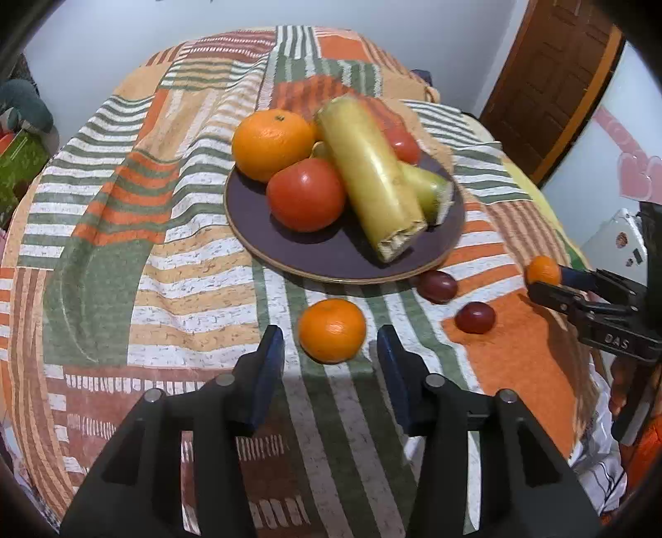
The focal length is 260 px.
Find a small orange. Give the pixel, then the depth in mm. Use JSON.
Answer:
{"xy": [332, 330], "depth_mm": 116}

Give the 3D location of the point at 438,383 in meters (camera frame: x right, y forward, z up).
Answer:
(0.035, 0.072, -0.038)

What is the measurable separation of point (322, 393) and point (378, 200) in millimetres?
106

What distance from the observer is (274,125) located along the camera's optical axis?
0.163 meters

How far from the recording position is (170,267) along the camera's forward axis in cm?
15.1

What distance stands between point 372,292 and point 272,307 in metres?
0.061

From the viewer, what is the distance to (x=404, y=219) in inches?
5.19

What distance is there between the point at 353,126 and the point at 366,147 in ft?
0.057

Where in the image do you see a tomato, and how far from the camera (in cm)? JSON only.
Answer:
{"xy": [305, 194], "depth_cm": 14.2}

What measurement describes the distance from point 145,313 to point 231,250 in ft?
0.226

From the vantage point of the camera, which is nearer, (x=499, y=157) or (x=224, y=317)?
(x=224, y=317)

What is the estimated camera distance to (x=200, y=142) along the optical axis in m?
0.201

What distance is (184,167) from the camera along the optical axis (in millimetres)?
194

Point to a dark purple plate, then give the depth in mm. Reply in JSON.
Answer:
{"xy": [343, 256], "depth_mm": 161}

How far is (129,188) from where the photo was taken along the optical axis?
17.2 centimetres

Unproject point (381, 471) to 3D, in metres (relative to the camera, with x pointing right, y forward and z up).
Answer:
(0.024, 0.090, -0.098)

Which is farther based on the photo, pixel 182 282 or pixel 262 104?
pixel 262 104

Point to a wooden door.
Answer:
(550, 83)

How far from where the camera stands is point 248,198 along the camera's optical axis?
7.03 inches

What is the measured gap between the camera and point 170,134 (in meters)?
0.223

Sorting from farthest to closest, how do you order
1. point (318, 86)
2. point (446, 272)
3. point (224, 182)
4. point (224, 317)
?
point (318, 86)
point (224, 182)
point (446, 272)
point (224, 317)
